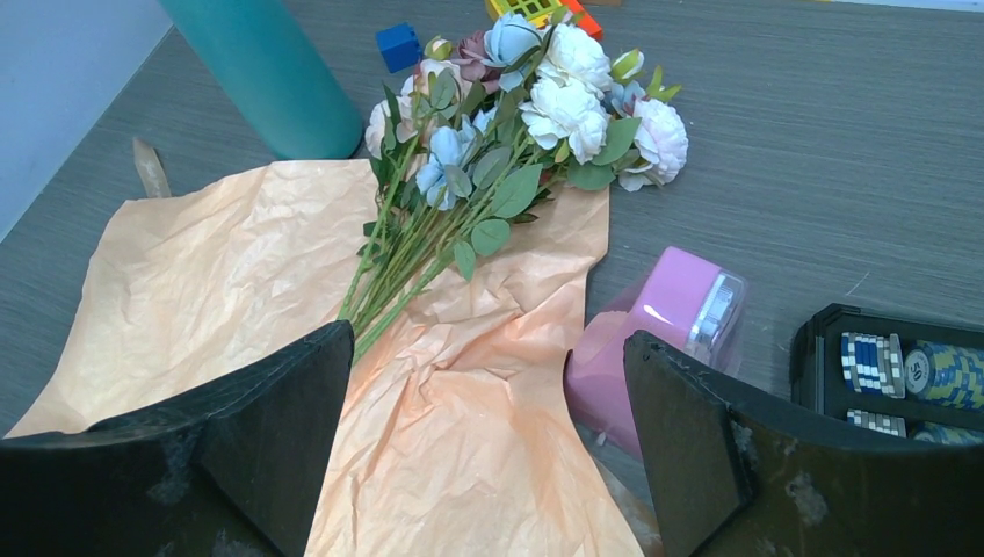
Query: If a printed copy of the photo were rotated by 180 degrees once, where would the pink box near (681, 304) be, right or left?
Result: Left
Query: Scanning the photo from its right edge to its left, does the centre come before or after the pink box near (681, 304)?
Result: After
